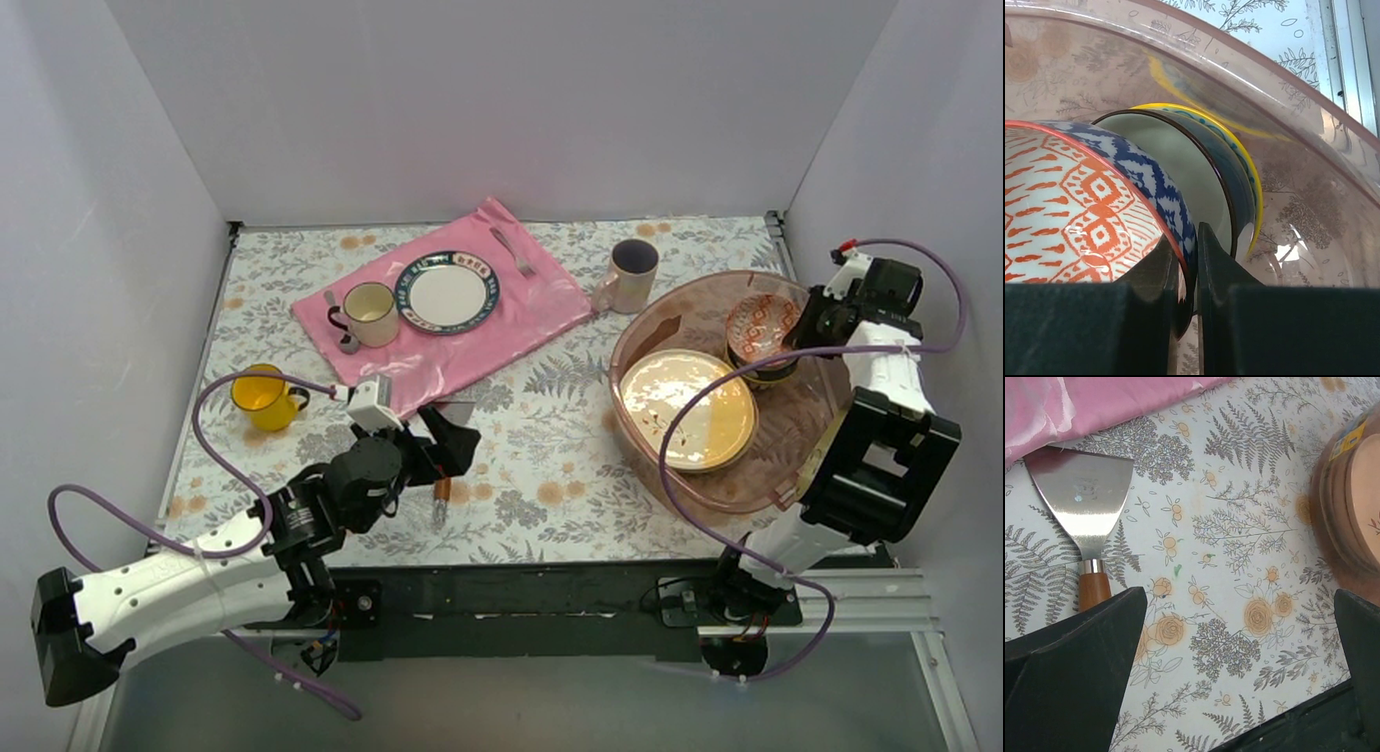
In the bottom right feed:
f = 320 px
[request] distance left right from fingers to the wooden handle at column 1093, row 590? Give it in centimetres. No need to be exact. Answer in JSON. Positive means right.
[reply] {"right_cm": -11}
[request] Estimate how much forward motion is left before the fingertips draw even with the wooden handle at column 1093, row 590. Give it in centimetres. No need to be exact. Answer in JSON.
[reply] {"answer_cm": 5}
